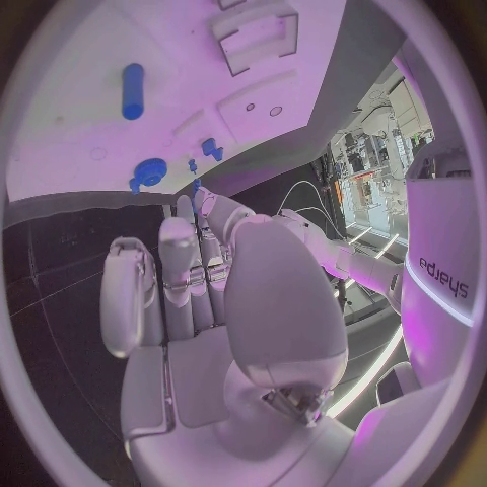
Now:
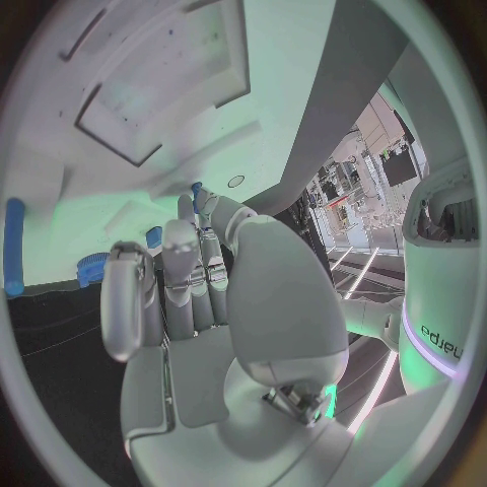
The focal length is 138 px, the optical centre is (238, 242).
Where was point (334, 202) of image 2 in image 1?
[359, 175]
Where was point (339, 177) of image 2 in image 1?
[367, 150]
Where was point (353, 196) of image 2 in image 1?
[380, 174]
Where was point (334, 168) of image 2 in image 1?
[363, 140]
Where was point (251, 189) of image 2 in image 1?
[285, 123]
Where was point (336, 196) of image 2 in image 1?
[362, 169]
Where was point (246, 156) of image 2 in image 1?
[285, 92]
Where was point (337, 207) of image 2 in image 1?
[362, 181]
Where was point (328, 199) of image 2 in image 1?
[353, 171]
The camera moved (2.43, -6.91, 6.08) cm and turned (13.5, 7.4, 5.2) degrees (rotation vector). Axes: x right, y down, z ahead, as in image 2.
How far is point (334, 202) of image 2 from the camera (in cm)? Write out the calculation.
Match in image 1: (359, 175)
Lens distortion: too large to triangulate
Depth ≈ 276.1 cm
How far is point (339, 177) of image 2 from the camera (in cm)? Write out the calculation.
Match in image 1: (367, 150)
Lens distortion: too large to triangulate
Depth ≈ 270.4 cm
